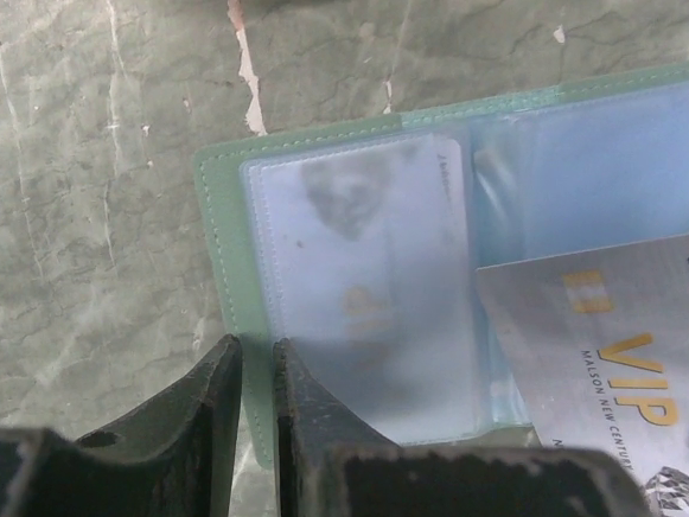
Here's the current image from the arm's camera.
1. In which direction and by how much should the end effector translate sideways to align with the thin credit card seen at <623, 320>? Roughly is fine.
9 centimeters right
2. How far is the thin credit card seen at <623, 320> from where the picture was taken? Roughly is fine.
roughly 12 centimeters
